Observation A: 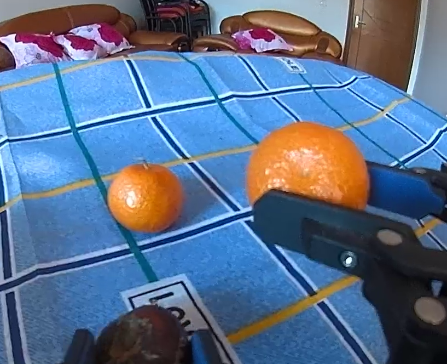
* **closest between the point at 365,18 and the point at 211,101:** the point at 211,101
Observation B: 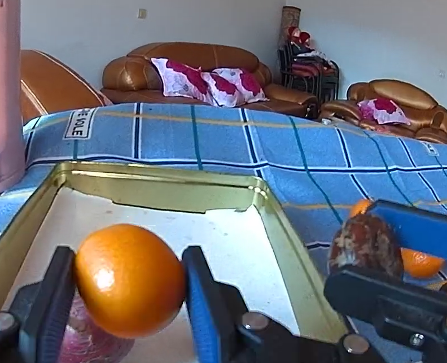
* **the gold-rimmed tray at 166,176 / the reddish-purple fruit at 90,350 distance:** 19.9 cm
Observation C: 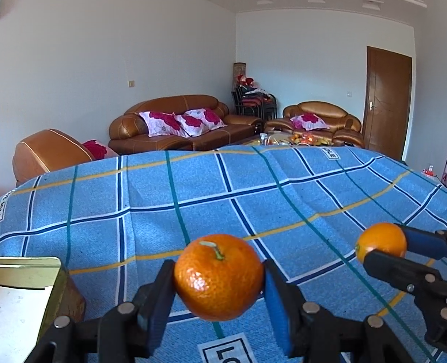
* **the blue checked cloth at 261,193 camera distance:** 32.1 cm
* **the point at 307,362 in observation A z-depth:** 13.9 cm
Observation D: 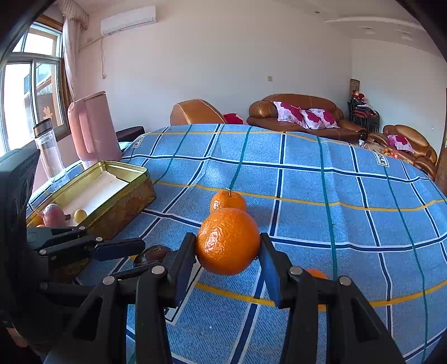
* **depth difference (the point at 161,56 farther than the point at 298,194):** 142.1 cm
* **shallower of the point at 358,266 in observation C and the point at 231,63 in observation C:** the point at 358,266 in observation C
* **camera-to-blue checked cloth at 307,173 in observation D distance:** 27.8 cm
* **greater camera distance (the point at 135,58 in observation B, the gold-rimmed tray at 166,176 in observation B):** the point at 135,58 in observation B
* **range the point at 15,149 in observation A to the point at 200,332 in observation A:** 23.5 cm
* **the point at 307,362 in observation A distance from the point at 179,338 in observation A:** 7.2 cm
